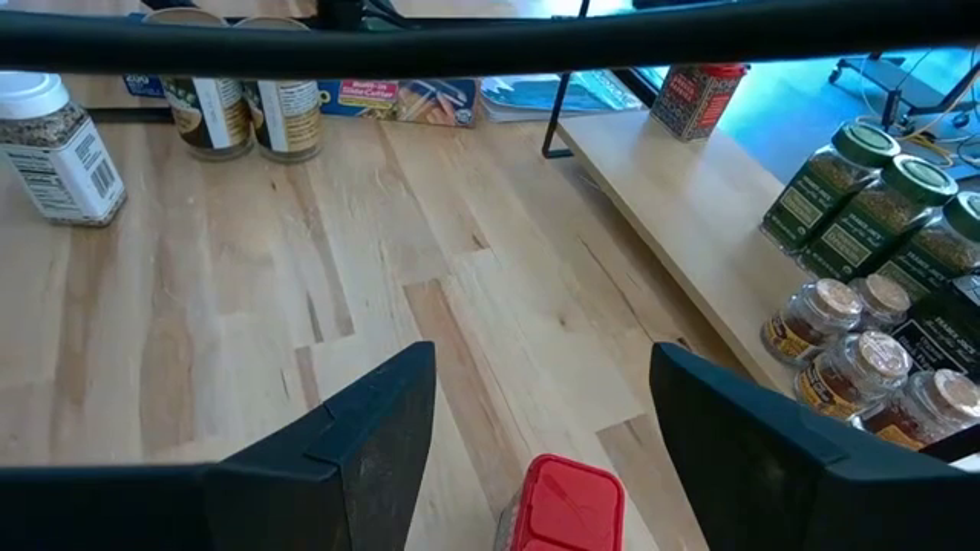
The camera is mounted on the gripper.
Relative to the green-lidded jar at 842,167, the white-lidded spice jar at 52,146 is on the left in the image.
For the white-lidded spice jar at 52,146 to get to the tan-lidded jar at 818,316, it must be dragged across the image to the right.
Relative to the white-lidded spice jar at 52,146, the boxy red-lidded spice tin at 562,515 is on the right in the image.
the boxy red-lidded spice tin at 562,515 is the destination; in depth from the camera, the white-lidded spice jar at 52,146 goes closer
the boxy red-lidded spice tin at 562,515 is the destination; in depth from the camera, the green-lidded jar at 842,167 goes closer
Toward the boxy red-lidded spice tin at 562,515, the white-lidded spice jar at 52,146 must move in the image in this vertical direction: down.
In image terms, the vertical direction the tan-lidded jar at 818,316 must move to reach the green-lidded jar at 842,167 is up.
